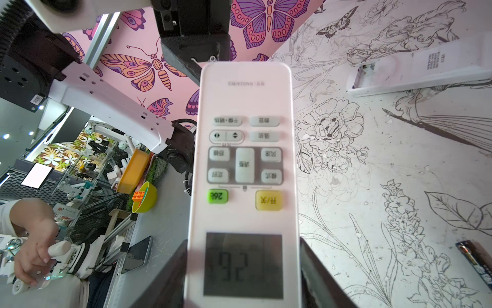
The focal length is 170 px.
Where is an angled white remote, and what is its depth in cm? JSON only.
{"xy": [243, 271], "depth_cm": 7.4}
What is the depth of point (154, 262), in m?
0.486
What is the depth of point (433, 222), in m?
0.170
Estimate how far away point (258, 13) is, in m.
0.536
